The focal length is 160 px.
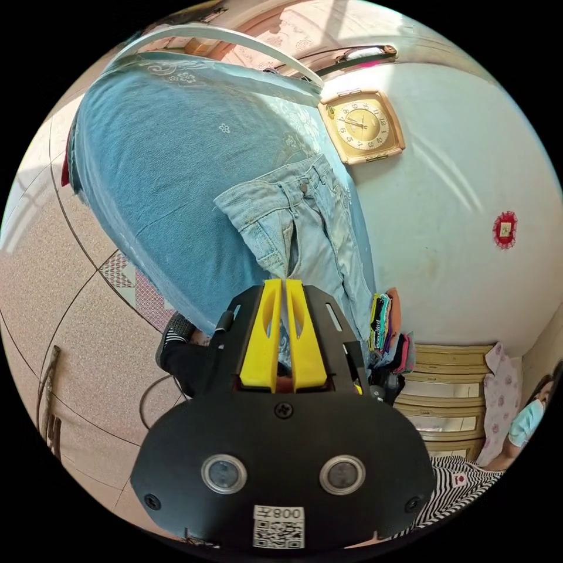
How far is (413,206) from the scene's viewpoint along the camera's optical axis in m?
1.006

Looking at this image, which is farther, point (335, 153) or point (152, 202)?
point (335, 153)

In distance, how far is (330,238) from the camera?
2.187 feet

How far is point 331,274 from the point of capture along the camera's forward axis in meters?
0.713

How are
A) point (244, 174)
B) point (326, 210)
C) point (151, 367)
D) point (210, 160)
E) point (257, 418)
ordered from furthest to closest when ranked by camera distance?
point (151, 367) > point (326, 210) > point (244, 174) > point (210, 160) > point (257, 418)

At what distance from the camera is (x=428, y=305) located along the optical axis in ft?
4.895

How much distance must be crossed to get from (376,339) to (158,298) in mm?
1903

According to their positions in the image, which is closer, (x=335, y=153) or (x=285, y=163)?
(x=285, y=163)

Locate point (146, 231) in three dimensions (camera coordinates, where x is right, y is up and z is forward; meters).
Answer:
(-0.233, 0.094, 0.210)

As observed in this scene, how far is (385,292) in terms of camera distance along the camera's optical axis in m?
1.711

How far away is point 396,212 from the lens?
1.120 metres

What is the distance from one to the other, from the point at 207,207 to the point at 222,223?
4.6cm

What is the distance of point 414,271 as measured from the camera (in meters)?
1.356

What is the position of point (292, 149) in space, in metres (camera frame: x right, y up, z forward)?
(0.031, 0.535, 0.513)

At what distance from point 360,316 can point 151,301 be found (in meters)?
1.446

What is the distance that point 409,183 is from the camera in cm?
90.3

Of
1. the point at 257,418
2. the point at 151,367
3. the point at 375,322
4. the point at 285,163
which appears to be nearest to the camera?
the point at 257,418

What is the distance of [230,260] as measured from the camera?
336 mm

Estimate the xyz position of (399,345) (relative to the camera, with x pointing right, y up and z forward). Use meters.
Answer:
(1.426, -0.734, 1.692)

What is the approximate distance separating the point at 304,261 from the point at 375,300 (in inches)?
55.95

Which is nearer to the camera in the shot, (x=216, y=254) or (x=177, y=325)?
(x=216, y=254)

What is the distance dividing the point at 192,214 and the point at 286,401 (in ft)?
1.071

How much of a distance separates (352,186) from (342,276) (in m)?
0.792
